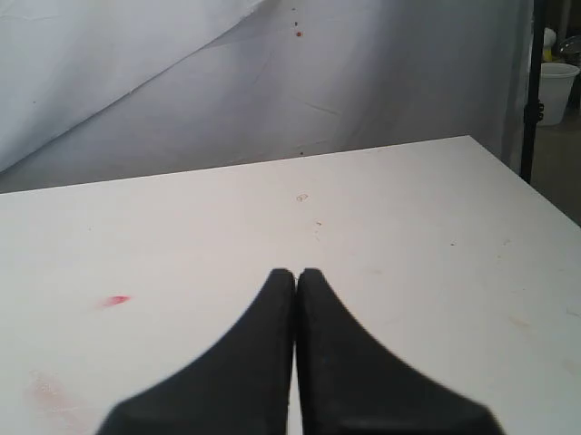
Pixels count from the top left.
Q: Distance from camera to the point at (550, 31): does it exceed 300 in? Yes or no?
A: no
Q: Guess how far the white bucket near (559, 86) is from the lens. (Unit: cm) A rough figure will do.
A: Close to 244 cm.
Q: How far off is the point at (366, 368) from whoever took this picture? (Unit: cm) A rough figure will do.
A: 7 cm.
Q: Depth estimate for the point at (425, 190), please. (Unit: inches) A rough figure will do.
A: The depth is 22 in.
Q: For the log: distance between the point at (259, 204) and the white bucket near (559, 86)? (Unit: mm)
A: Just about 2468 mm.
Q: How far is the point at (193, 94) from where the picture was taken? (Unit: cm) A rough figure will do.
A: Estimated at 92 cm.
